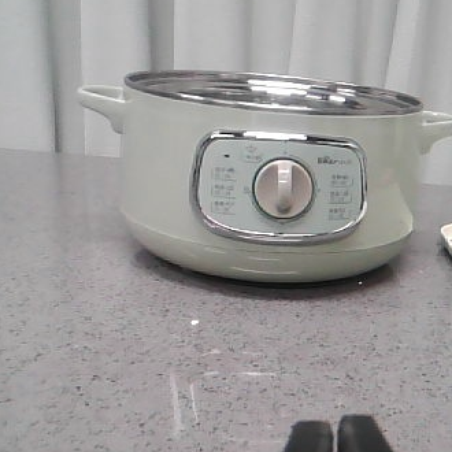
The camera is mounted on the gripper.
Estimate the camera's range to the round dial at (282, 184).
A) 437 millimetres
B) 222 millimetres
A) 437 millimetres
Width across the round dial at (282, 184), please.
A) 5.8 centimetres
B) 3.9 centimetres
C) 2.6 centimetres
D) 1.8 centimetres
B) 3.9 centimetres
